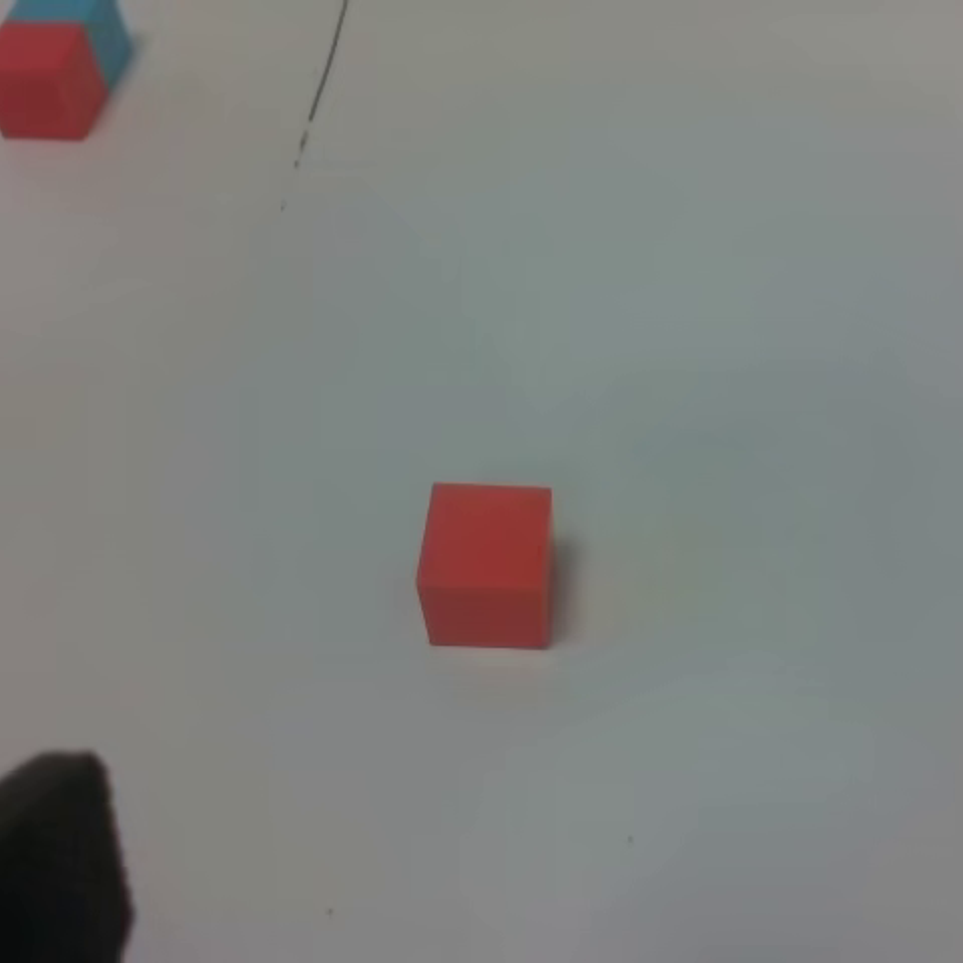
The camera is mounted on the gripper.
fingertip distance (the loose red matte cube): 27 cm
